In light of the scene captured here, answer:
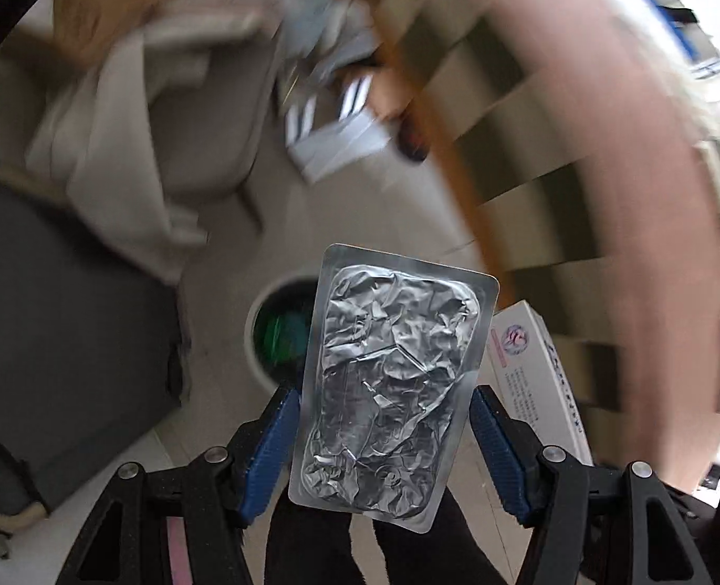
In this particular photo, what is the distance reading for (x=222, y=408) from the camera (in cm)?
78.9

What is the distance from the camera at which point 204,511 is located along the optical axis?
5.4 cm

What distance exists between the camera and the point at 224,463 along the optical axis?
2.85 inches

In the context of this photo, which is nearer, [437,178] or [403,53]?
[403,53]

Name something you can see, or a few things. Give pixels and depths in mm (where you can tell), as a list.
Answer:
- pale floor [213, 385]: 787 mm
- white printed box [539, 369]
- round white bin [276, 327]: 645 mm
- crumpled silver blister pack [389, 380]: 127 mm
- grey cushion [66, 348]

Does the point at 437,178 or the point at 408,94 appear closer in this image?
the point at 408,94

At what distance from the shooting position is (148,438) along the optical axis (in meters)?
0.624

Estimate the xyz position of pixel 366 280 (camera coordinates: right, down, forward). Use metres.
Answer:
(0.002, -0.005, 0.128)

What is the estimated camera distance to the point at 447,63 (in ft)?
0.833

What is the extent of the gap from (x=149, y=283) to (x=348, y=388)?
68.6cm

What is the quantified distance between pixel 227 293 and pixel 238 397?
27.9 centimetres

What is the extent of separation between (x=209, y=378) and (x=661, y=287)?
0.923m

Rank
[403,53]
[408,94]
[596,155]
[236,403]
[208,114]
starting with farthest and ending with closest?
[236,403]
[208,114]
[408,94]
[403,53]
[596,155]

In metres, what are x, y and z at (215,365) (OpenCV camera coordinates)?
(-0.390, 0.191, 0.791)

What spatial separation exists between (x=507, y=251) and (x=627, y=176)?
15.2cm

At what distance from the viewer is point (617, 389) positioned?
7.84 inches

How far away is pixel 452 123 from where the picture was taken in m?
0.298

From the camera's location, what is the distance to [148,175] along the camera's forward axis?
0.343 m
